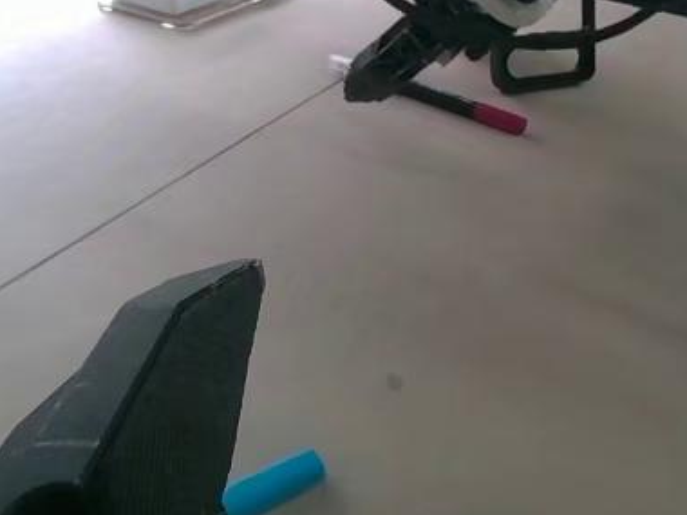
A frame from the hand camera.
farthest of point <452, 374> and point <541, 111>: point <541, 111>
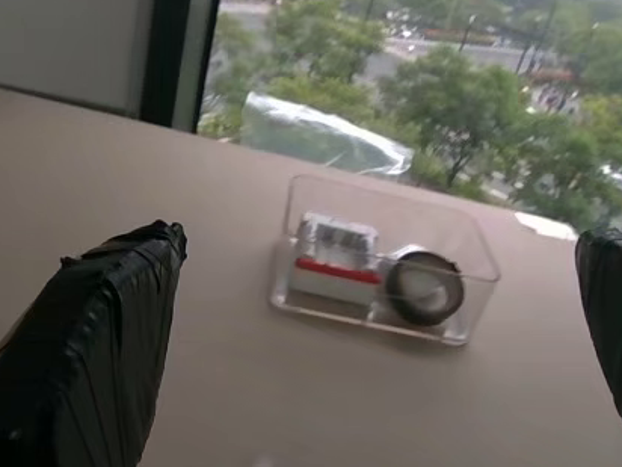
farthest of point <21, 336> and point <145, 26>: point <145, 26>
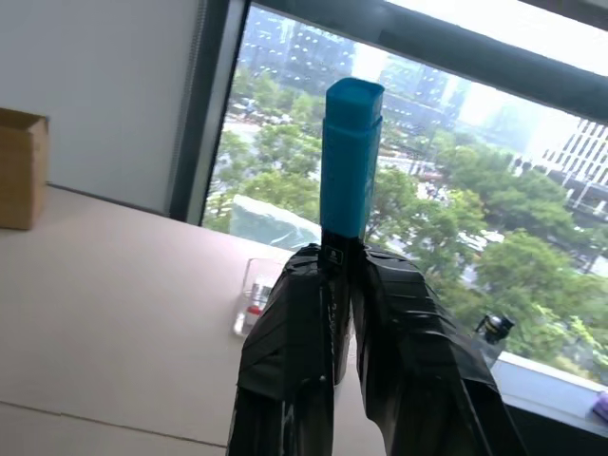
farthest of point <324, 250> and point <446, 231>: point <446, 231>
